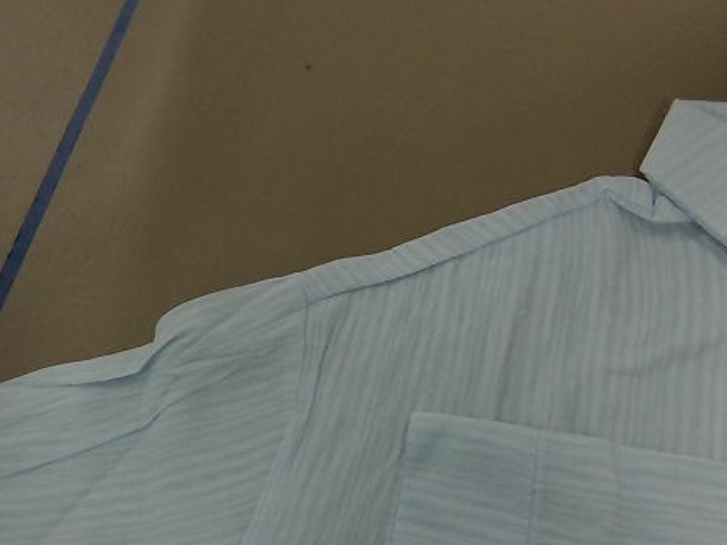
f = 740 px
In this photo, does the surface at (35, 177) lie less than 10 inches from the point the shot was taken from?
no

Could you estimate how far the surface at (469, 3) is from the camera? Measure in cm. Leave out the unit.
38.2

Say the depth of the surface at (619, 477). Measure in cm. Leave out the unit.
27.1

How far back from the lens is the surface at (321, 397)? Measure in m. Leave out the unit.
0.301

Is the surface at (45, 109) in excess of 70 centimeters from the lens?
no

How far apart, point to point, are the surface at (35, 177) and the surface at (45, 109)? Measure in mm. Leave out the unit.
45

